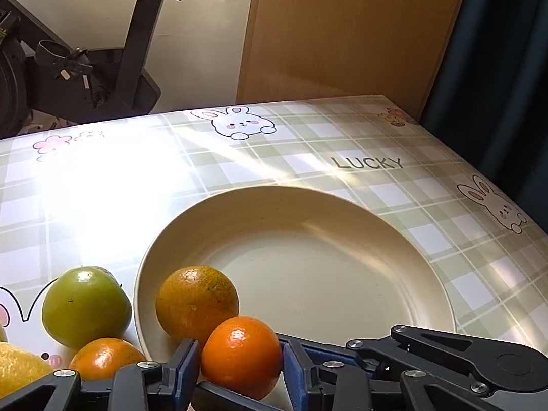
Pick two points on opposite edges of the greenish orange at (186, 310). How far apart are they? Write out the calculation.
Actual size: about 4.2 cm
Edge pixels: (164, 331), (225, 275)
Size in the image = sqrt((225 - 164)^2 + (331 - 275)^2) = 83 px
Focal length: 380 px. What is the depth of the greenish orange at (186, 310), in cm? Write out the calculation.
Distance = focal length * actual size / size in the image = 380 * 4.2 / 83 = 19.2 cm
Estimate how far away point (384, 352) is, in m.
0.15
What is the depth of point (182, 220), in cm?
23.6
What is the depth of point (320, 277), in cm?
24.9
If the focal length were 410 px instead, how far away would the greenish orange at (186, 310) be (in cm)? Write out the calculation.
Distance = focal length * actual size / size in the image = 410 * 4.2 / 83 = 20.7 cm
